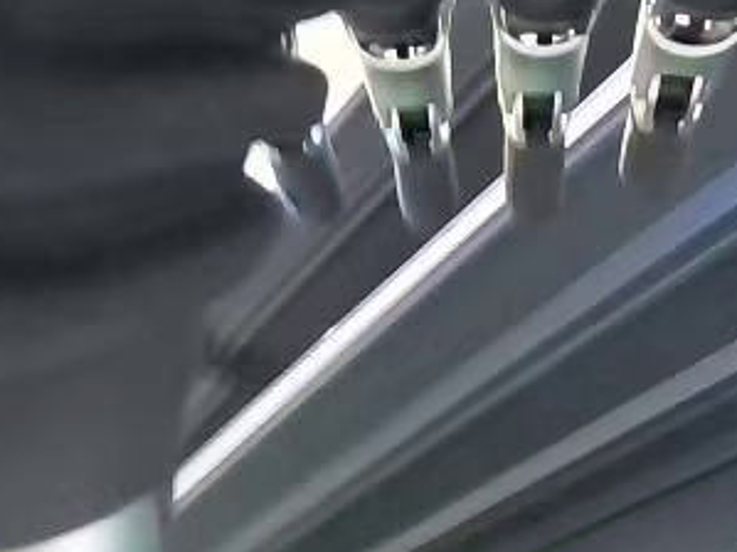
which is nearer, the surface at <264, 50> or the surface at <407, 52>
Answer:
surface at <264, 50>
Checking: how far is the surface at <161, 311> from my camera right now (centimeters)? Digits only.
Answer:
6.3
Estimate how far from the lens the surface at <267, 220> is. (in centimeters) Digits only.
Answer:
6.9
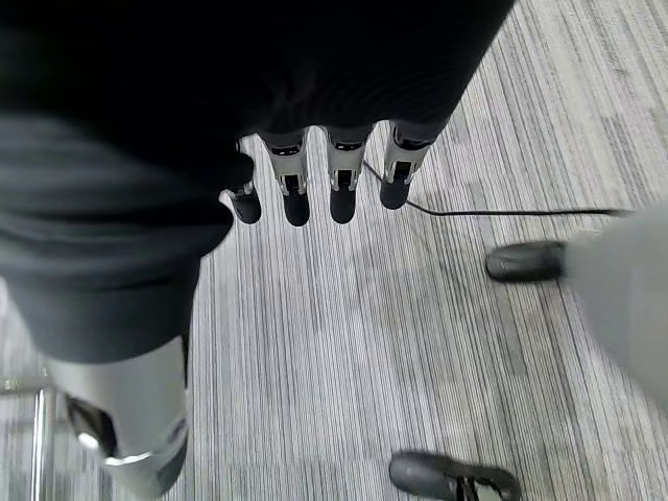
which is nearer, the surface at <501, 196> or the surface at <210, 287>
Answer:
surface at <501, 196>
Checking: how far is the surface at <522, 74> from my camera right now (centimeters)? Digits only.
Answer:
61.8
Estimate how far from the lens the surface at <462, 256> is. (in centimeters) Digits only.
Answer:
59.1
